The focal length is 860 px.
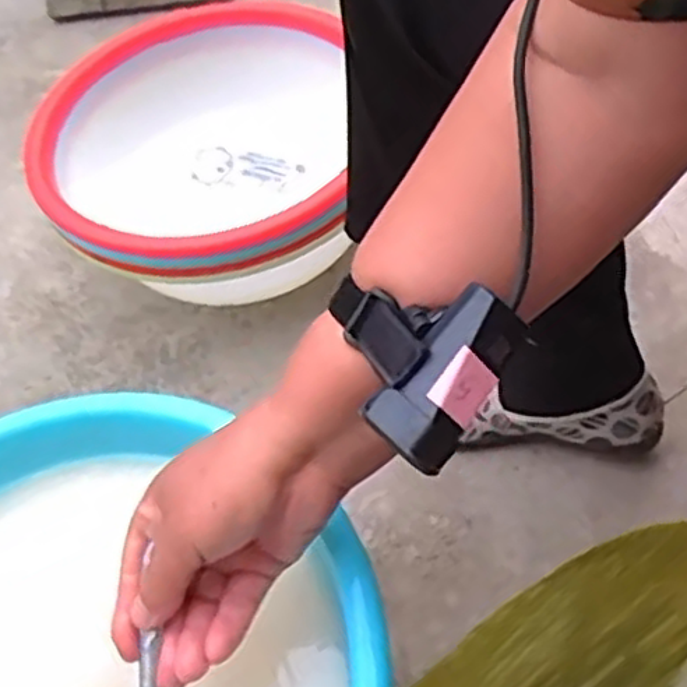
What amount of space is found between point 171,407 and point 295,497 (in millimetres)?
162

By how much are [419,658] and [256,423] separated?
38.3cm

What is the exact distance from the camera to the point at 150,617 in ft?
1.40

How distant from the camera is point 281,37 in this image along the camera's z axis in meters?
1.01

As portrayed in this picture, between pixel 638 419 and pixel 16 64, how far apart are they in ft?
3.28

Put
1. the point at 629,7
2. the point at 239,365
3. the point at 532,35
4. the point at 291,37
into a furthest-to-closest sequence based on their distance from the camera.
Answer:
the point at 291,37, the point at 239,365, the point at 532,35, the point at 629,7

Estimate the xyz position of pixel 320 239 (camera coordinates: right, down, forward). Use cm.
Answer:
(-2.1, -9.7, 79.2)

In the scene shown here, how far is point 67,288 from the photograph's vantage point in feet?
3.23

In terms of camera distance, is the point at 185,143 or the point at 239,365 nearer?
the point at 239,365

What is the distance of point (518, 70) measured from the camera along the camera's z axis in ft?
1.11

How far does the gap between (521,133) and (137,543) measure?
0.27 meters

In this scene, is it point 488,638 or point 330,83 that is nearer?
point 488,638

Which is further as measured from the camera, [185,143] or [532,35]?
[185,143]

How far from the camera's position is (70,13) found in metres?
1.32

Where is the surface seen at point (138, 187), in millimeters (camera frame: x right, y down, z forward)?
(-238, -182, 997)

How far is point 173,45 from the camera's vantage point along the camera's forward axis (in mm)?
969

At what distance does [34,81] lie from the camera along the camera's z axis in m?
1.23

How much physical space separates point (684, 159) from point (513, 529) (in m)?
0.45

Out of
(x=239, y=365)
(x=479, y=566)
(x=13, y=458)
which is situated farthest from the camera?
(x=239, y=365)

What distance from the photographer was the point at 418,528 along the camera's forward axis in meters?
0.76

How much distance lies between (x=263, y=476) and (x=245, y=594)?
0.265ft

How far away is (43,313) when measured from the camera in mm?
968

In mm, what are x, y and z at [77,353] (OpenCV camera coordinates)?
(-280, 10, 923)
